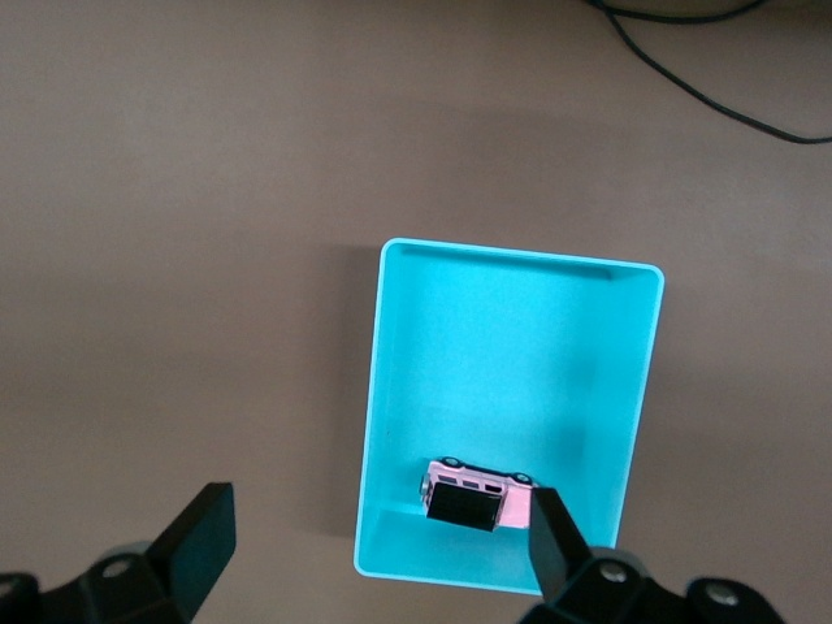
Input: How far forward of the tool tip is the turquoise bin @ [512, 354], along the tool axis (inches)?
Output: 14.8 in
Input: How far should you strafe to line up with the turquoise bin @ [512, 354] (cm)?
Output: Right: 11.5 cm
